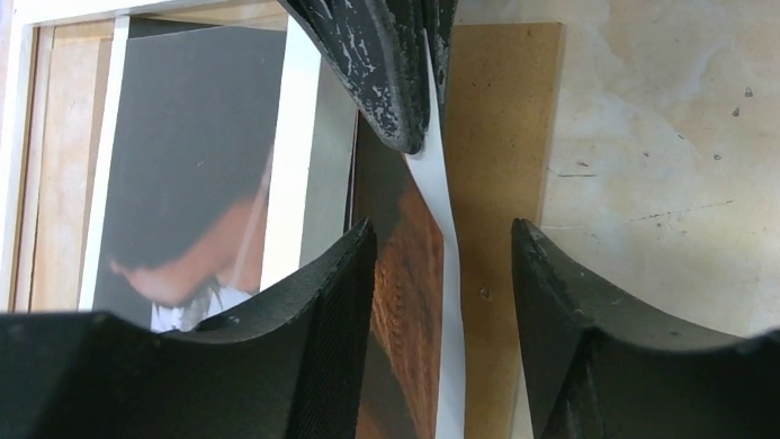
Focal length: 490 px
| the brown backing strip at (504, 55) left-right relation to gripper | Right. |
| the brown backing strip at (504, 55) forward separation from the jaw tips along the approach axis | 2 inches. |
